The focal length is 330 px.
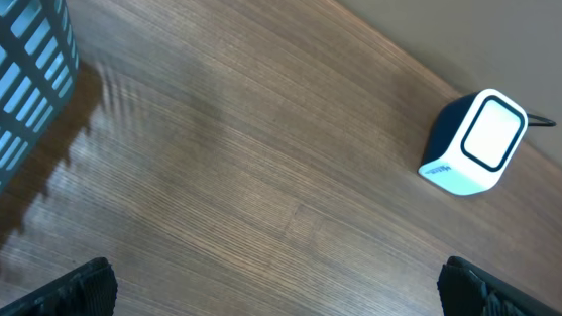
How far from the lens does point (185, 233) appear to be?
0.346m

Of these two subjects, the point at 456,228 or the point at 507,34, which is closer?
the point at 507,34

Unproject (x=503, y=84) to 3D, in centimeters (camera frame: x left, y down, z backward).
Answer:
(-32.1, -10.6, -46.9)

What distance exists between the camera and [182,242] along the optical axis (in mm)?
343

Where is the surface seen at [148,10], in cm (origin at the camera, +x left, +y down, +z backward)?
(15.3, -17.1, -37.7)

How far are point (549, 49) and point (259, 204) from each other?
39.7cm

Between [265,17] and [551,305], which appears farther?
[551,305]

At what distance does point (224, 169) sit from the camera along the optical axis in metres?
0.372

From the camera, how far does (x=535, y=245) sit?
50.4 cm

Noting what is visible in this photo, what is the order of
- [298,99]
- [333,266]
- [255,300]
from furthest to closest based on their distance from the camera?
[298,99] → [333,266] → [255,300]

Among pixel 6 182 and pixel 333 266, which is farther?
pixel 333 266

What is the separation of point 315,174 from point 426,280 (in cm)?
20.7

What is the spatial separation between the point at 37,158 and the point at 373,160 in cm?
38.1

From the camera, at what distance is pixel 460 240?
460 mm

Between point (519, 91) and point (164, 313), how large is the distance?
542mm

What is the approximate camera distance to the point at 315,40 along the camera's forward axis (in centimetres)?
44.3

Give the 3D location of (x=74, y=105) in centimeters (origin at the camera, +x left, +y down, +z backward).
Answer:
(21.3, -5.4, -33.4)

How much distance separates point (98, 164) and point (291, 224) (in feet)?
0.713

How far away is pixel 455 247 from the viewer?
45.5cm

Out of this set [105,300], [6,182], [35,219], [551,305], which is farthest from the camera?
[551,305]

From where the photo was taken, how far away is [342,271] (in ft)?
1.295

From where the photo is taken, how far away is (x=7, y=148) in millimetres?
245

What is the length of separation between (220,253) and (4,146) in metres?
0.212
